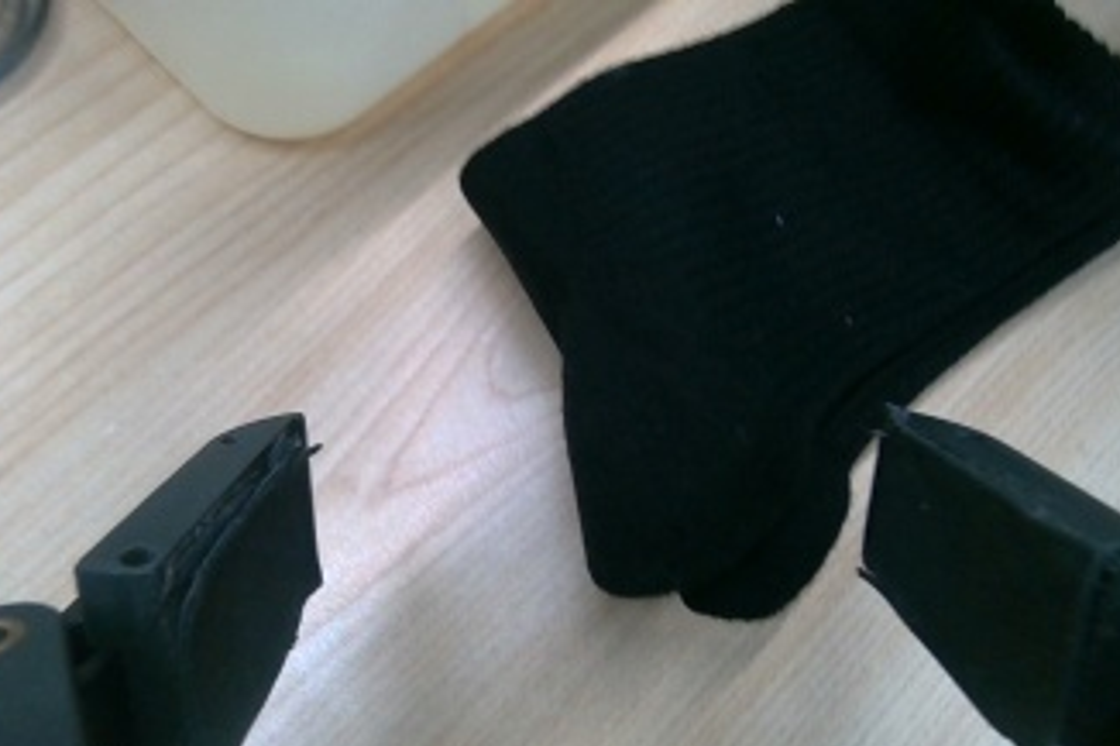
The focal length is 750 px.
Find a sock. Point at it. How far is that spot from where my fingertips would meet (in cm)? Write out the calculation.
Where the fingertips would meet: pixel (575, 462), depth ≈ 11.4 cm
Sock: pixel (815, 293), depth ≈ 14.0 cm
Forward = object depth − fingertip depth = 14.0 − 11.4 = 2.6 cm
Right of the fingertips ≈ 4.8 cm
Down from the fingertips ≈ -3.0 cm
Total distance = √(forward² + right² + down²) = √(2.6² + 4.8² + (-3.0)²) = 6.2 cm
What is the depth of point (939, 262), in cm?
14.9
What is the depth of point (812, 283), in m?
0.140
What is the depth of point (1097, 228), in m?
0.156
